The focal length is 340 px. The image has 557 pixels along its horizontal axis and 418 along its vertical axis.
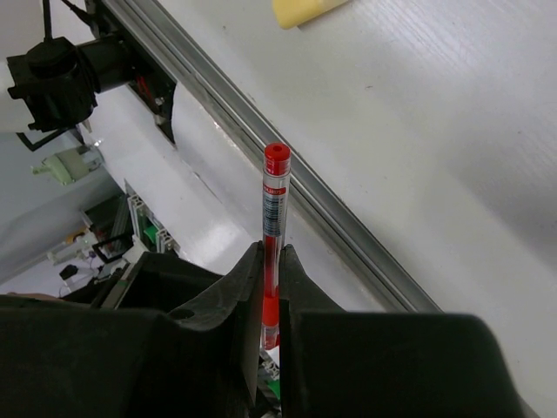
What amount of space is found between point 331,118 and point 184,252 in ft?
2.162

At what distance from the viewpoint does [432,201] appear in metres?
0.257

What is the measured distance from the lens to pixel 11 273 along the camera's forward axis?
2.658 m

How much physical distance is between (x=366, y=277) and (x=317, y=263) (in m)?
0.066

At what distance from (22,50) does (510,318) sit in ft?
2.943

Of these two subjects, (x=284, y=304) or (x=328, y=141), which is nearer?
(x=284, y=304)

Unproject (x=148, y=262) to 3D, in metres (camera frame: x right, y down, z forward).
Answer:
(-0.100, 0.040, 0.246)

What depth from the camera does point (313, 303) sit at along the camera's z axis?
0.082 meters

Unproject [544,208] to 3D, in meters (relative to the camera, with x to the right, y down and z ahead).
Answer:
(0.155, 0.001, 0.203)

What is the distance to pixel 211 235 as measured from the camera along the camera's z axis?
0.641 metres

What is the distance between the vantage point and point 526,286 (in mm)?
238

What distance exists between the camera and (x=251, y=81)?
33.1 cm

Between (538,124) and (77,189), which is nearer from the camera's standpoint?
(538,124)

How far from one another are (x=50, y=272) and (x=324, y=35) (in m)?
3.181

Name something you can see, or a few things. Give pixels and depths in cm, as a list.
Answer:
- red pen (275, 205): 12.0 cm
- metal rail (318, 198): 36.1 cm

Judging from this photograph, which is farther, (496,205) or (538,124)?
(496,205)

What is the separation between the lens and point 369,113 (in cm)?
25.6

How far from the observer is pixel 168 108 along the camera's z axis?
0.471m
